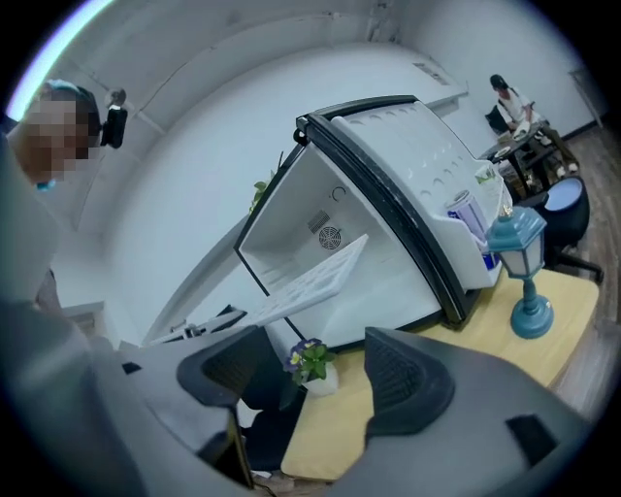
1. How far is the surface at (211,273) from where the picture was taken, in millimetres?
Estimated at 950 mm.
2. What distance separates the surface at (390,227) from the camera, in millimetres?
228 mm from the camera.
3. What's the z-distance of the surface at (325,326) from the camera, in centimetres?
Maybe 49.3 cm.
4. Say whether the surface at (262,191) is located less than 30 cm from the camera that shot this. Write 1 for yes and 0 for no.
0
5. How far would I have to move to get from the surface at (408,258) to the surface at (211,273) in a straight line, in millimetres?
The distance is about 1166 mm.
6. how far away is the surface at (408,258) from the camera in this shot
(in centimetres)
23.1 cm, roughly.
